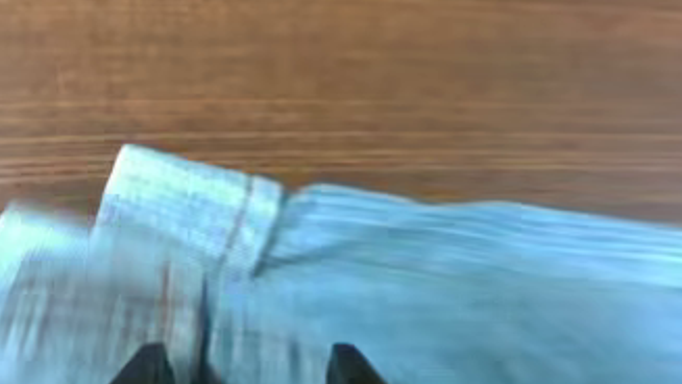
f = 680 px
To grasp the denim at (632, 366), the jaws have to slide right.
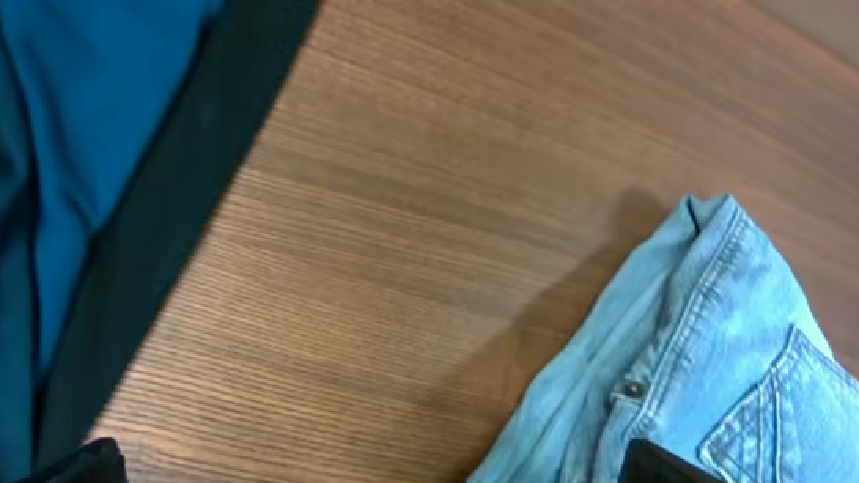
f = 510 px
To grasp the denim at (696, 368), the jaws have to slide right.
